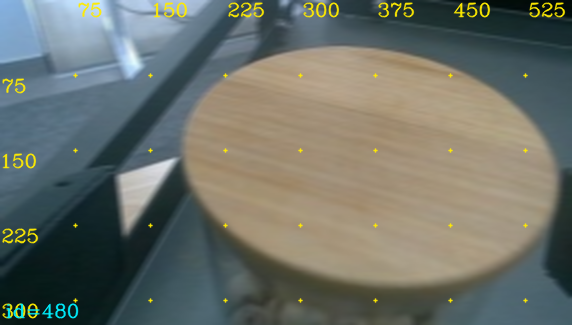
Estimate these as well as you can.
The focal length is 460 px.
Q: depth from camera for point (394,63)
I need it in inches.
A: Approximately 4.1 in.
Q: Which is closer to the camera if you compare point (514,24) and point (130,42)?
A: Point (514,24).
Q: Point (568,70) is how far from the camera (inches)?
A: Approximately 10.7 in.
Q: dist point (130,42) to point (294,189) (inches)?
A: Approximately 70.7 in.
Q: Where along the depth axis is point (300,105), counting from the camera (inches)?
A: Approximately 3.6 in.
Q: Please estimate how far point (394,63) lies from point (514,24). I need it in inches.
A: Approximately 9.5 in.
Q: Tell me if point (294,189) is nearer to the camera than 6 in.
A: Yes.
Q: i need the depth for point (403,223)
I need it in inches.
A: Approximately 2.7 in.
